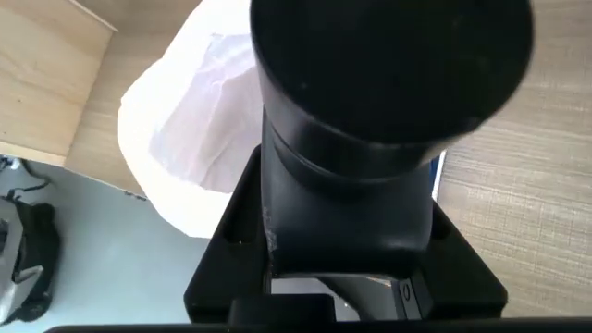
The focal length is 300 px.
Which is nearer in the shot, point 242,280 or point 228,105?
point 242,280

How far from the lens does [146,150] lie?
421mm

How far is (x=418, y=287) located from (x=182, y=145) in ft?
1.454

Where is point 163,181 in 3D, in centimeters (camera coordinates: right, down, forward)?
(-17.6, 2.2, 40.0)

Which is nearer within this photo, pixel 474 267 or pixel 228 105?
pixel 474 267

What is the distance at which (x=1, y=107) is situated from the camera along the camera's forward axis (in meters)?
0.545

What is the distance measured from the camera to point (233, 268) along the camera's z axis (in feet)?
0.256

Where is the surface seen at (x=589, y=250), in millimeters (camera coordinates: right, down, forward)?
(276, 80, 282)

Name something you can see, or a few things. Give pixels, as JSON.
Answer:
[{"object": "round black cap", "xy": [388, 75]}]

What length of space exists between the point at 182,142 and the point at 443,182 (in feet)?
1.206

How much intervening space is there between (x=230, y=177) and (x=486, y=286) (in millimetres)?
424

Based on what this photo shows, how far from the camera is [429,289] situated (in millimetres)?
73

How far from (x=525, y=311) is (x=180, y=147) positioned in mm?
468

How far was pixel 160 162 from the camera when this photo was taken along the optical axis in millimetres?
432

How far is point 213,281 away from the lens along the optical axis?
2.91 inches

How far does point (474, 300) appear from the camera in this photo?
72 mm

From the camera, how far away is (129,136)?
1.343 feet
